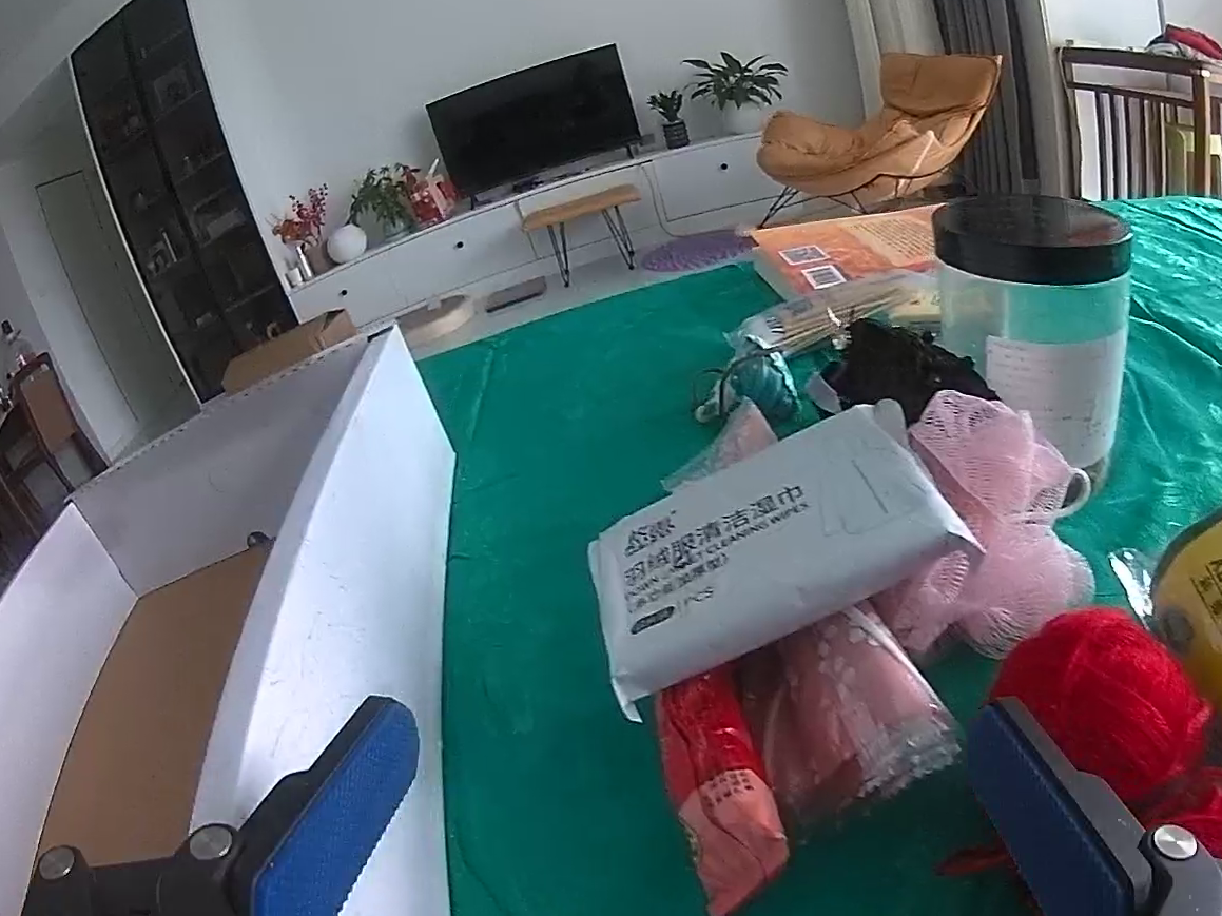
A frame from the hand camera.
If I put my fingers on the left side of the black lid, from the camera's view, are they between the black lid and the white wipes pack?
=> yes
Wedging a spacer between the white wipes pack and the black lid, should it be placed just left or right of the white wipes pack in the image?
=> right
